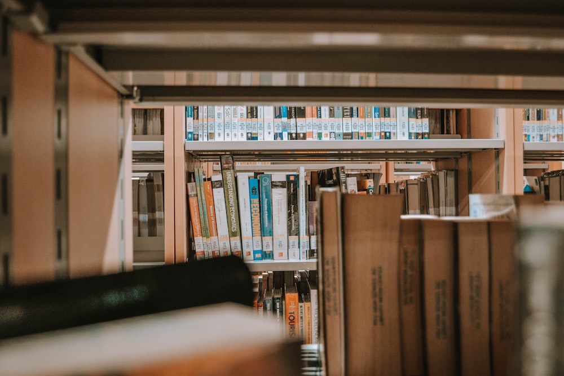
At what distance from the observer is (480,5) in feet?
1.41

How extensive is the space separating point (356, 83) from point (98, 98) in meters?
0.43

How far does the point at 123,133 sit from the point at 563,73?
76 centimetres

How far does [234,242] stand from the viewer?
143 cm

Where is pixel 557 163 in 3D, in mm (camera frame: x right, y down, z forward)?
(1825, -164, 2320)

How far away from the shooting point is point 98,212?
567 millimetres

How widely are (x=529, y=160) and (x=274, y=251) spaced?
166 centimetres

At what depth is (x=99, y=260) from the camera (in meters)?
0.57

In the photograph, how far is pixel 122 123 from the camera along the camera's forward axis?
668 mm

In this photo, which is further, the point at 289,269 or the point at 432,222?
the point at 289,269

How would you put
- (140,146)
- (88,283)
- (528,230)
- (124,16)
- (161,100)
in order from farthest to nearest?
(140,146) > (161,100) > (124,16) > (88,283) > (528,230)

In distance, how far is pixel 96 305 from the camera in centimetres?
32

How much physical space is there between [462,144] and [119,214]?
1.21 metres

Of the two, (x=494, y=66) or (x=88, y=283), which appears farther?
(x=494, y=66)

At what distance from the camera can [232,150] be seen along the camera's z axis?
4.67ft

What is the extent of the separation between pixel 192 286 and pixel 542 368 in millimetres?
312

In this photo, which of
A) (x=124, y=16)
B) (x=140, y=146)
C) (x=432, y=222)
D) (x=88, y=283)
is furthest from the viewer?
(x=140, y=146)

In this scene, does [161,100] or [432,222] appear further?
[161,100]

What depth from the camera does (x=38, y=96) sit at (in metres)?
0.41

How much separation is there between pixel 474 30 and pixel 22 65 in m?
0.52

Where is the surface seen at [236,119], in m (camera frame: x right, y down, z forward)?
(-0.19, -0.29, 1.50)

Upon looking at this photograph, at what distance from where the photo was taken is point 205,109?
1.48 metres

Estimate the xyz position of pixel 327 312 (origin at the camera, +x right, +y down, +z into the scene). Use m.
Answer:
(0.06, 0.18, 0.50)
